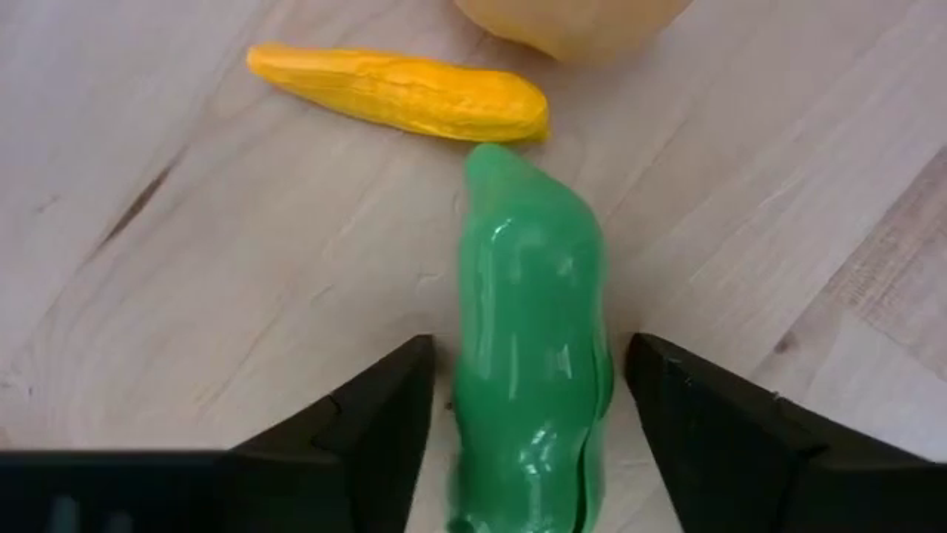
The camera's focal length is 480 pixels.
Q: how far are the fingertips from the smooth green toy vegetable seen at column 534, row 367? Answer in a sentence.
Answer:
Measured at the fingertips, my distance to the smooth green toy vegetable seen at column 534, row 367 is 31 mm.
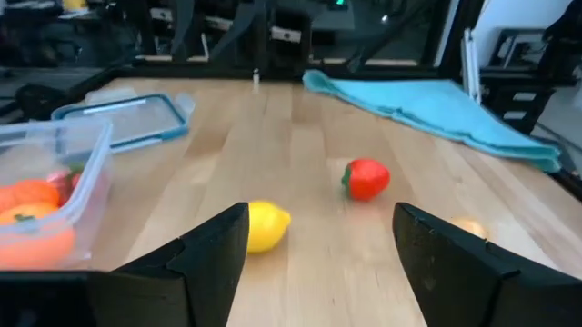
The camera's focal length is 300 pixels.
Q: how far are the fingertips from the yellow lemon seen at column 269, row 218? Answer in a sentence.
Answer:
Measured at the fingertips, my distance to the yellow lemon seen at column 269, row 218 is 141 mm.
